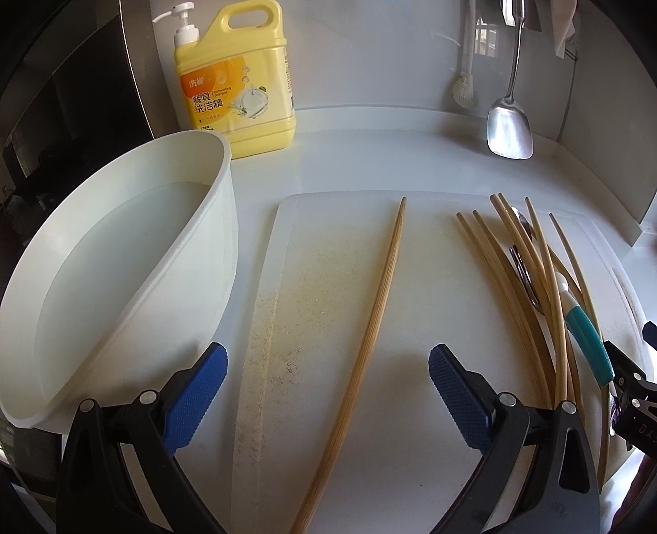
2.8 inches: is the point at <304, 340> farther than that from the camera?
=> yes
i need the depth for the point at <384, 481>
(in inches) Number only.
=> 3.2
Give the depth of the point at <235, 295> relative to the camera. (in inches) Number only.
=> 6.4
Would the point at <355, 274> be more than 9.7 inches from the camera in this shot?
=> no
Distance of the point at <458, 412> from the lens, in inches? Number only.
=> 2.9
